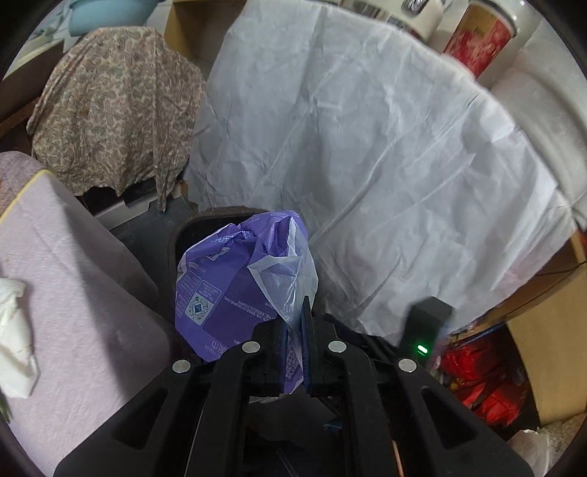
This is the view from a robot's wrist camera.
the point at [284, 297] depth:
4.2 in
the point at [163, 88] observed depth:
18.2 in
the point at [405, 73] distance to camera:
8.0 in
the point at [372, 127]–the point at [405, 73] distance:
3.8 in
